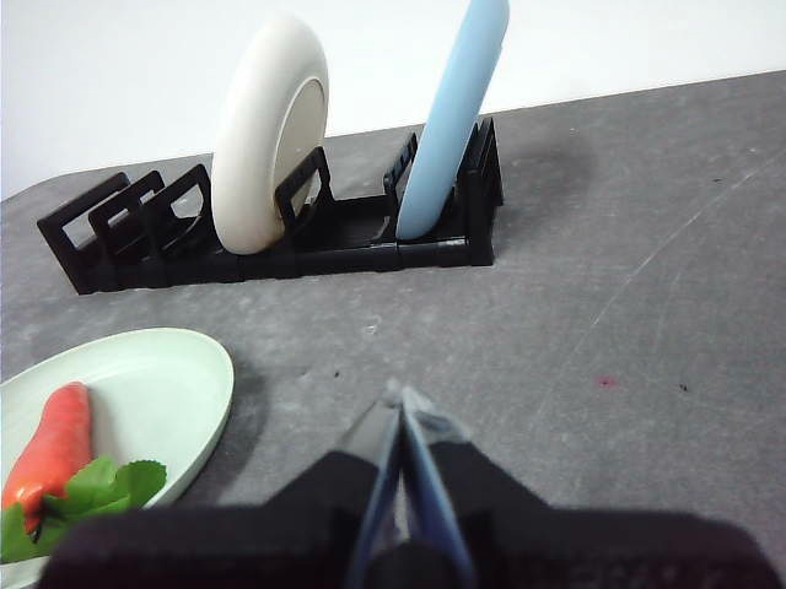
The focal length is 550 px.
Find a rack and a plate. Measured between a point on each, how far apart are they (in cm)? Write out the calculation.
Rack: at (143, 246), depth ≈ 53.9 cm
Plate: at (274, 117), depth ≈ 39.0 cm
Offset across the image ≈ 18.0 cm
Depth offset = 53.9 - 39.0 = 14.9 cm
Straight-line distance = √(offset across the image² + depth offset²) = √(18.0² + 14.9²) = 23.4 cm
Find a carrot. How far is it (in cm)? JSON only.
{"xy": [55, 453], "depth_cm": 28.5}
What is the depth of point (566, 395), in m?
0.293
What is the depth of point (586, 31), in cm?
65.8
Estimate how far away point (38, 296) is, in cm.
55.1
